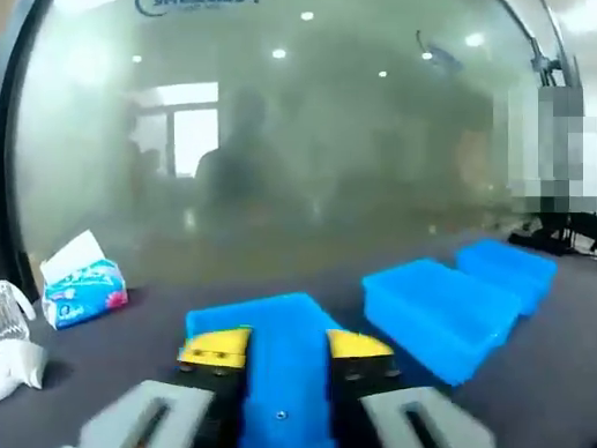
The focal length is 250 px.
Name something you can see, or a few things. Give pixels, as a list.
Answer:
- tissue pack [82, 288]
- frosted glass wall [320, 133]
- mid bin [435, 318]

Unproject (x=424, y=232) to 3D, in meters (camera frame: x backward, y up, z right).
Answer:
(-0.553, -0.021, 0.313)

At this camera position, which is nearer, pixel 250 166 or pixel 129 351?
pixel 129 351

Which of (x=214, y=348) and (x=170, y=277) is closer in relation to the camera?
(x=214, y=348)

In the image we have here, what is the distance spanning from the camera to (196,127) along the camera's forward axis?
0.34 metres

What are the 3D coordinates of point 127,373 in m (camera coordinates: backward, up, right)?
(-0.161, -0.145, -0.166)

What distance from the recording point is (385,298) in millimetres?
235

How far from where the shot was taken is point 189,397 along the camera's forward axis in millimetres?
55

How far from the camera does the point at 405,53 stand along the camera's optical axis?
1.433ft

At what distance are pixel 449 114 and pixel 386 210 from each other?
13.63 inches

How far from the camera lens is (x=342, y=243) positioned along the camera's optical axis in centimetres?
47.1

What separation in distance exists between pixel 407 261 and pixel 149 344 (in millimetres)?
447

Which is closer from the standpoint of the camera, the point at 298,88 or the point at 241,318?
the point at 241,318

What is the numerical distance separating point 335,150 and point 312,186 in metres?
0.08

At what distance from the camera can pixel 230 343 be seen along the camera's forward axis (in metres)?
0.09

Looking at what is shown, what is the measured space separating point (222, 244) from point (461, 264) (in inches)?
15.20

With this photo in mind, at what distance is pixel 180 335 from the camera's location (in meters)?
0.24

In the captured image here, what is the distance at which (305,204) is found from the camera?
426 millimetres
